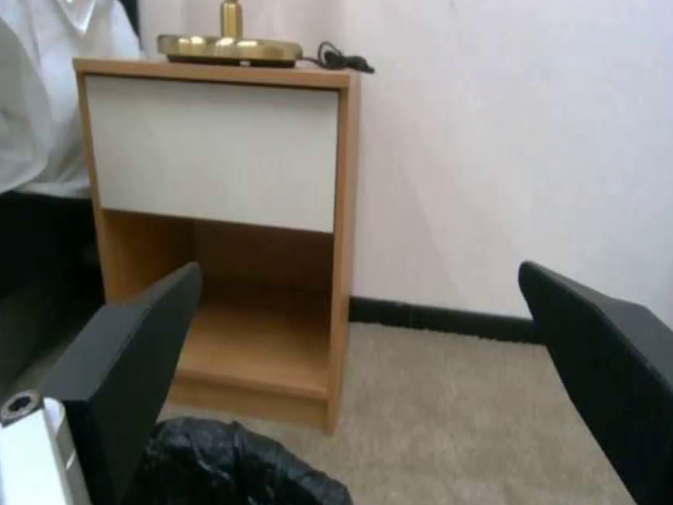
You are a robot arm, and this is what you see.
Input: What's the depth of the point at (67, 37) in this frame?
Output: Roughly 60.8 centimetres.
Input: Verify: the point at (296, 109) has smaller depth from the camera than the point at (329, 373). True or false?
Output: True.
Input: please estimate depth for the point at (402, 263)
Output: Roughly 89.6 centimetres.
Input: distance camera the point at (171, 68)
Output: Roughly 50.8 centimetres.
